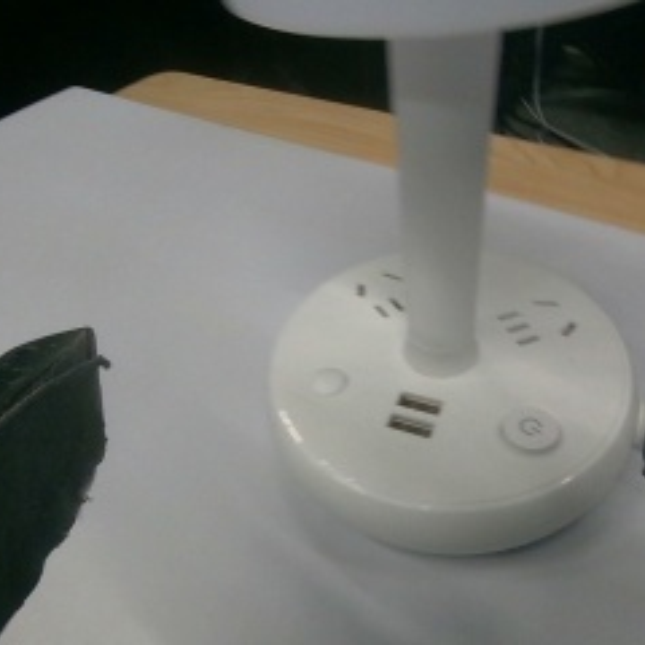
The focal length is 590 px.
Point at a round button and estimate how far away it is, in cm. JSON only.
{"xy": [530, 428], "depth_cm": 16.3}
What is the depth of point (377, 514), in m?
0.161
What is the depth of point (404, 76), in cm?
12.7
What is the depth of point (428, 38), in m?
0.119
